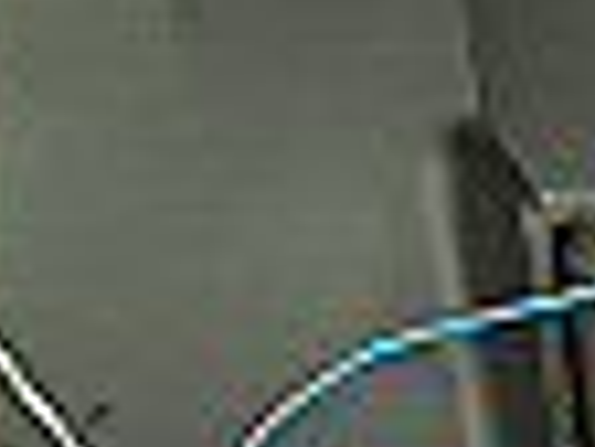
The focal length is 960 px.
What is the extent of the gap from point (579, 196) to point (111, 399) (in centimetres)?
22.7

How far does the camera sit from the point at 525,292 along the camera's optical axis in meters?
0.381

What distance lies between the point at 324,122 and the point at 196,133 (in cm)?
5.5

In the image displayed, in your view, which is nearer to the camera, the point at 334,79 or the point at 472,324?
the point at 472,324

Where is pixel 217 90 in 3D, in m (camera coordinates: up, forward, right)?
(0.058, 0.425, -0.034)

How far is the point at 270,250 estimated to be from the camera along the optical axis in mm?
412

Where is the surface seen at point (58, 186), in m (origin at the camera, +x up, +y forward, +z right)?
(0.016, 0.414, -0.097)

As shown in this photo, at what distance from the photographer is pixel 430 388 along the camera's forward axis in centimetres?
39.7

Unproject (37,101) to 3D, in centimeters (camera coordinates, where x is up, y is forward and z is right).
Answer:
(5.2, 41.8, -10.8)

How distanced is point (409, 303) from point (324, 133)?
8.3 centimetres

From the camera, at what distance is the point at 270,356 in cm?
40.3

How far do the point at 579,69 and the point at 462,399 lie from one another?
18.4 centimetres

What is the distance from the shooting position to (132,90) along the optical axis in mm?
422

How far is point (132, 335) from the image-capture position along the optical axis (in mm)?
404

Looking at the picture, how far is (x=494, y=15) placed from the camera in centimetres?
47.5

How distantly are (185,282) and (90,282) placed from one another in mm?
38

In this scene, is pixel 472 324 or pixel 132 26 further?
pixel 132 26

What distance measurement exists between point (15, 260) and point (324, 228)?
0.124 m

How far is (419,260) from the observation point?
0.412 metres

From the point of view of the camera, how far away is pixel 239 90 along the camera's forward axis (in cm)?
42.5
